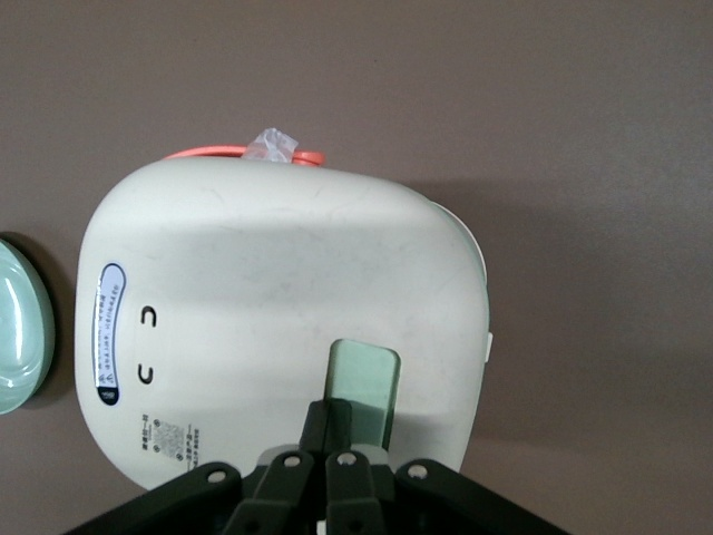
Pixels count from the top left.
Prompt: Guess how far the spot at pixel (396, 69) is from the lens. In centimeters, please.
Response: 32.2

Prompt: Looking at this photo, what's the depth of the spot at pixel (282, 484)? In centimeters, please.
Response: 9.9

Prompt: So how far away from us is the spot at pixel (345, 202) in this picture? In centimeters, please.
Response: 15.3

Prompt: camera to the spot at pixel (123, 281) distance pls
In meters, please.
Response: 0.167

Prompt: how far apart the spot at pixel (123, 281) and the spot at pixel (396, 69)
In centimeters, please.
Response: 24.9

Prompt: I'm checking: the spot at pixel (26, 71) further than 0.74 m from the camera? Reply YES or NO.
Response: NO

